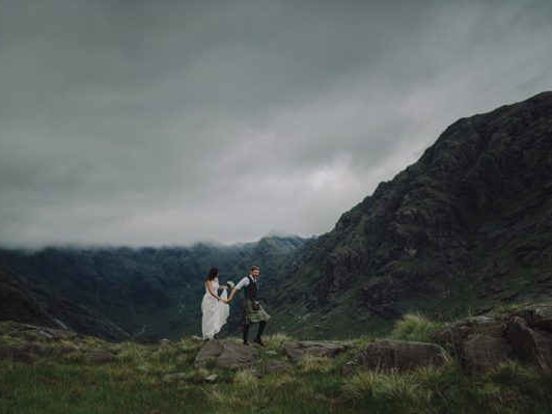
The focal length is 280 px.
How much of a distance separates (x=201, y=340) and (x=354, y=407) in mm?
13560

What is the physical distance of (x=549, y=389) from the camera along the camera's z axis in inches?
215

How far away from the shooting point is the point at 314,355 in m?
12.8

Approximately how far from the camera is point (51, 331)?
28494 mm

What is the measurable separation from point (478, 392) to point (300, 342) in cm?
1031

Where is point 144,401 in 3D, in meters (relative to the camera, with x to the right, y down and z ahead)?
(-3.68, 5.47, 7.84)

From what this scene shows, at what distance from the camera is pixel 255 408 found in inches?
262

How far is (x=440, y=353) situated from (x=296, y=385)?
4.45 metres

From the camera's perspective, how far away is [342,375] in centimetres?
909

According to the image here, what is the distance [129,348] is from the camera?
17075 mm

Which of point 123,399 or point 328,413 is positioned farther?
point 123,399

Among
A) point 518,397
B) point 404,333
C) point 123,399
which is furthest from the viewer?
point 404,333

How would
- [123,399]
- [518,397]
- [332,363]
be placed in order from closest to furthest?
[518,397] < [123,399] < [332,363]

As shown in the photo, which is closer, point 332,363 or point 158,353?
point 332,363

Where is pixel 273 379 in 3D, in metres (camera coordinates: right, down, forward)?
(-0.08, 5.80, 9.27)

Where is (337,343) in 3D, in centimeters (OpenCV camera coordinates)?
(330, 734, 1466)

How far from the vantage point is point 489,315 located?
1088 centimetres

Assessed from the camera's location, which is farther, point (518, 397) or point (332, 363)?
point (332, 363)

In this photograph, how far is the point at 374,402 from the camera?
6533 mm

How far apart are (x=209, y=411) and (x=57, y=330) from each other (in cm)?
3246

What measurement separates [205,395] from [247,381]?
132 centimetres

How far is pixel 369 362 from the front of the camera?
8978 millimetres

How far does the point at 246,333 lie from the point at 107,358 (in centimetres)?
683
